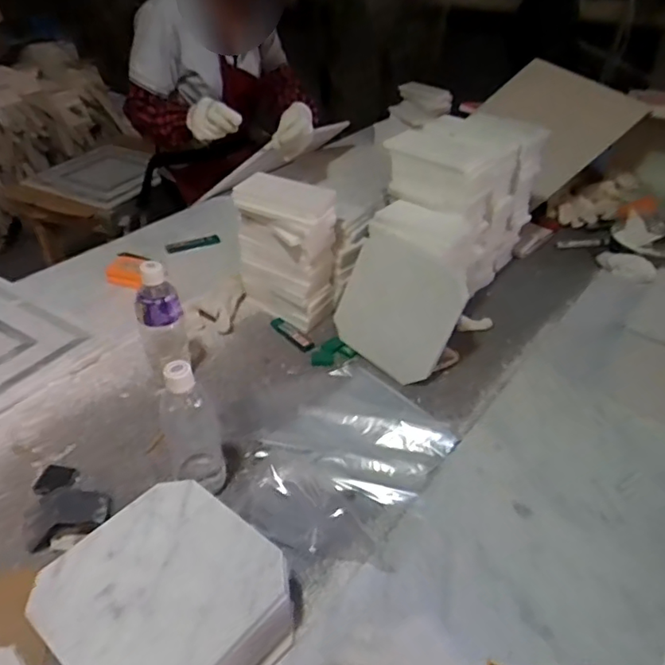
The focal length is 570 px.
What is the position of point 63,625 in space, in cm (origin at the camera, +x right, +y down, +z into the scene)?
(-24.7, 26.9, 52.2)

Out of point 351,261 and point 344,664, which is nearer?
point 344,664

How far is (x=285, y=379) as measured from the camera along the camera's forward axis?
0.93 m

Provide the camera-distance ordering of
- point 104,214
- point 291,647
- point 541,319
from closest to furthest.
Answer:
point 291,647 → point 541,319 → point 104,214

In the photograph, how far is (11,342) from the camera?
0.96 metres

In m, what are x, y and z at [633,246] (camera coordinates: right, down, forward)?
(0.667, -0.189, 1.246)

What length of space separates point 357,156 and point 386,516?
1.09 metres

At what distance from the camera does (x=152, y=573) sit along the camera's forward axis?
22.21 inches

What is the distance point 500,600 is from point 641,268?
0.83m

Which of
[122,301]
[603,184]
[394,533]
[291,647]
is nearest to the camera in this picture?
[291,647]

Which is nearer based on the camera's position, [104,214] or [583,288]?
[583,288]

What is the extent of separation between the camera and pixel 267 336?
1.01m

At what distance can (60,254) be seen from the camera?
206.6 cm

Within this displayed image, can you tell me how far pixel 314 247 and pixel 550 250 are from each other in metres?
0.63

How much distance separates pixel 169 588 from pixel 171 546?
1.81 inches

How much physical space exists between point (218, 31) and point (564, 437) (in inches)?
53.05

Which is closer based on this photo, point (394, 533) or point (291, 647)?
point (291, 647)

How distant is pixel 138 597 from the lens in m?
0.55

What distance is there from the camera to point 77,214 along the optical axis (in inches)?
74.94

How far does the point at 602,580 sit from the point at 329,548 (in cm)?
31.6

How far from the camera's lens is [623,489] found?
2.409 feet

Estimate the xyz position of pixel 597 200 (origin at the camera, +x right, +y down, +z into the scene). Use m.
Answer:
(0.685, -0.340, 1.452)

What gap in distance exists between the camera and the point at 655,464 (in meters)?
0.75
